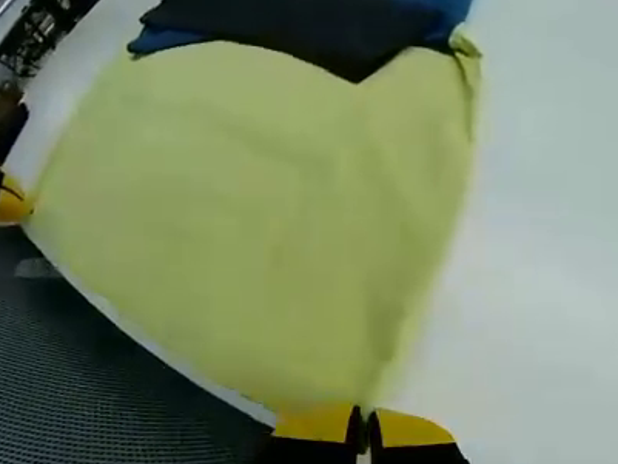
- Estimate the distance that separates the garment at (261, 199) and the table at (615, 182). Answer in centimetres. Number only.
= 21.6
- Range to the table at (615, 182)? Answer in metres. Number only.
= 0.133
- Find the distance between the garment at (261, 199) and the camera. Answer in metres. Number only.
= 0.170
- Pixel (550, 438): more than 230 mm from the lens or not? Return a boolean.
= False
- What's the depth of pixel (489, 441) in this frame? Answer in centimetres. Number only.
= 11.3
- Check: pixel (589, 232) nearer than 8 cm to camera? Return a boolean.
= False
